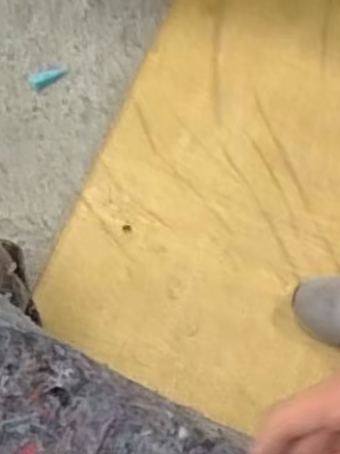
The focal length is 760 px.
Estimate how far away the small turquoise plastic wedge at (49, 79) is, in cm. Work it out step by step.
Endpoints: (33, 89), (67, 69)
Actual size ≈ 6.4 cm
Size in pixels = √((67 − 33)² + (89 − 69)²) = 39 px
Distance from the camera = focal length × actual size / size in pixels = 760 × 6.4 / 39 = 124.7 cm
